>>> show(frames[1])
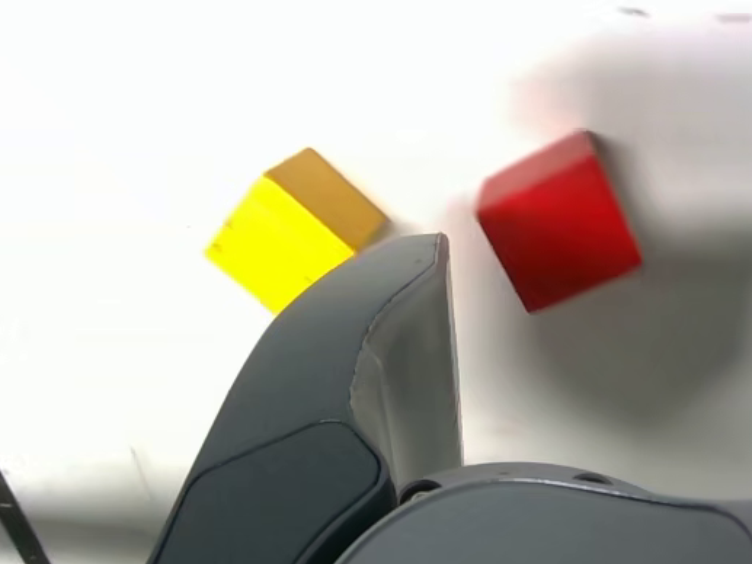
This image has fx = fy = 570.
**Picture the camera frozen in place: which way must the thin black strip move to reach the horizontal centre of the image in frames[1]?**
right

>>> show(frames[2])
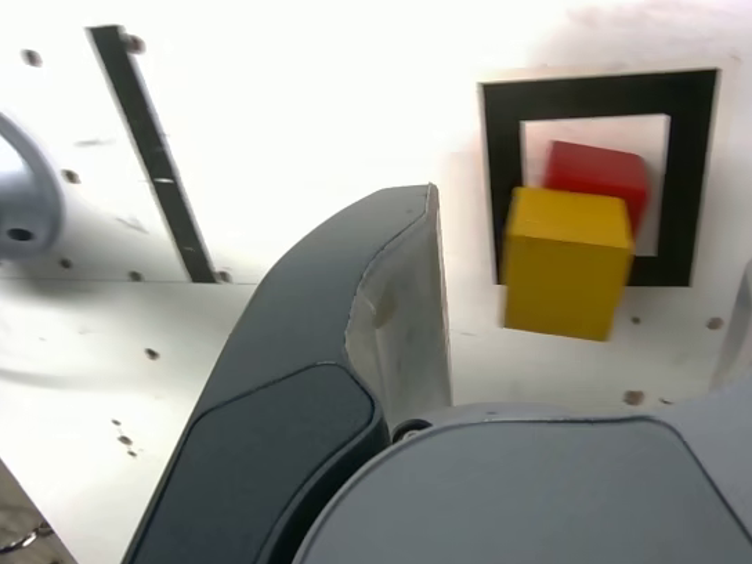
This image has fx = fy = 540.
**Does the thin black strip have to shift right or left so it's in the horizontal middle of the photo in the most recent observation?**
right

